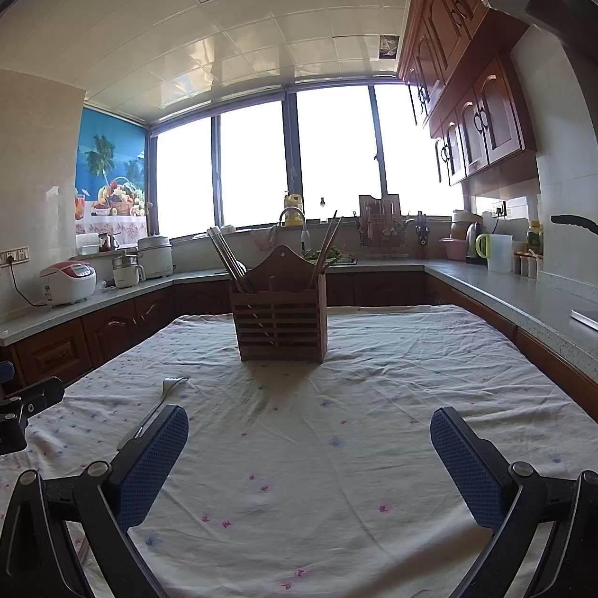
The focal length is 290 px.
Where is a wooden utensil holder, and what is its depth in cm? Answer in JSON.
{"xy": [284, 325], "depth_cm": 45.8}
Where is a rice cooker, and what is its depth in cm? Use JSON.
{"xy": [70, 280], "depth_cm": 104.3}
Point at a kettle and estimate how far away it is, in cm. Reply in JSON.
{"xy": [471, 258], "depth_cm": 136.4}
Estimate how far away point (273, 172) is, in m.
2.076
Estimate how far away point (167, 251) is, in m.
1.902
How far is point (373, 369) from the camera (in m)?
0.415
